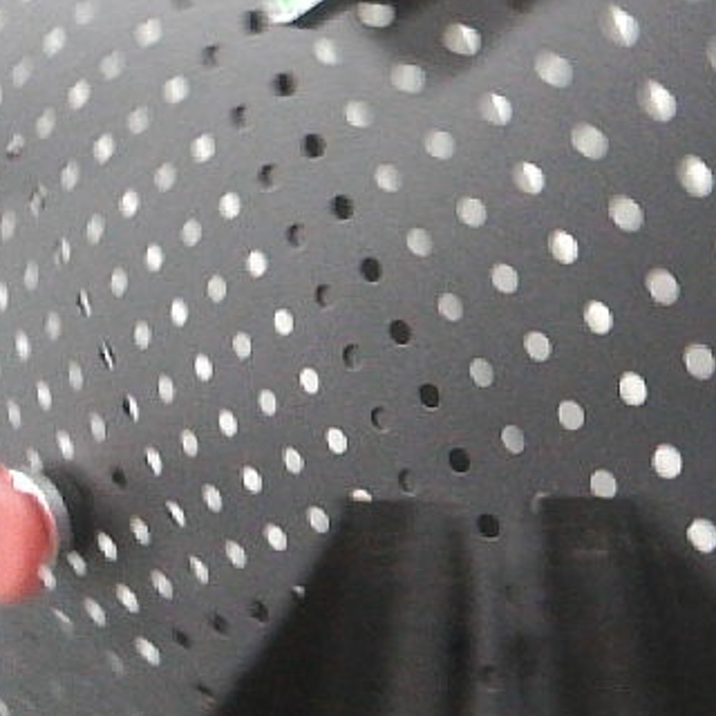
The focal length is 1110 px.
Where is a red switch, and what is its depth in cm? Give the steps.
Pixel: (7, 517)
Opposite edges: (8, 470), (8, 603)
Size in pixels = 603 - 470 = 133 px
True size ≈ 3.8 cm
Depth = focal length * true size / size in pixels = 1110 * 3.8 / 133 = 31.7 cm
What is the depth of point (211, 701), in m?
0.264
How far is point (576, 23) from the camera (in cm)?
21.6
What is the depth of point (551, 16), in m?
0.219
